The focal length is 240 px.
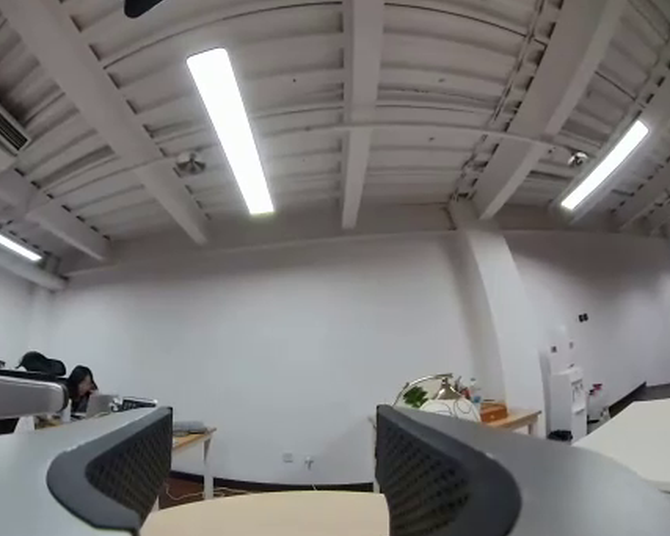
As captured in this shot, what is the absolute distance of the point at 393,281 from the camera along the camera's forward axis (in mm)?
2603

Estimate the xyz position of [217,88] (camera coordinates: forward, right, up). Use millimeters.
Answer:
(873, -494, 856)

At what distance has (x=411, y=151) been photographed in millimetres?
2214

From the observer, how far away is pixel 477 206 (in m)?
2.808

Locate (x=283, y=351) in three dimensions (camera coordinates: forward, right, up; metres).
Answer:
(2.187, -0.486, -0.824)

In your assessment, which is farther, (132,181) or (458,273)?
(458,273)

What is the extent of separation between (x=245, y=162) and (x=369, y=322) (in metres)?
1.843

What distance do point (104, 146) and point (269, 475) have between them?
134.78 inches

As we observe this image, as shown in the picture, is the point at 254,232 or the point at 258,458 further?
the point at 254,232

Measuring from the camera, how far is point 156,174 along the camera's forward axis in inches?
60.98

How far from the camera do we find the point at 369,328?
7.796 feet

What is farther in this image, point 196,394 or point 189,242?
point 189,242

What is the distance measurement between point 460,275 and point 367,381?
5.248ft

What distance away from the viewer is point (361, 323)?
2.386m

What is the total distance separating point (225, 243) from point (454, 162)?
8.731 ft

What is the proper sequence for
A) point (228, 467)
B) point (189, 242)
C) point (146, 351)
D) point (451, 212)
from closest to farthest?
point (228, 467) < point (146, 351) < point (189, 242) < point (451, 212)

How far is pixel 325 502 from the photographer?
585mm

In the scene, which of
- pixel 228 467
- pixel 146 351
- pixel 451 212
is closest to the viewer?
pixel 228 467

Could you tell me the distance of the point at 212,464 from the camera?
165.2cm

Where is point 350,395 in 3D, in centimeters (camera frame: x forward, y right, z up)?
(210.0, 18.8, -120.0)

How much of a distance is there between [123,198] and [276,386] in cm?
261.8

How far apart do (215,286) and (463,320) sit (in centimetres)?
274.8

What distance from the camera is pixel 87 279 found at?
7.290 feet
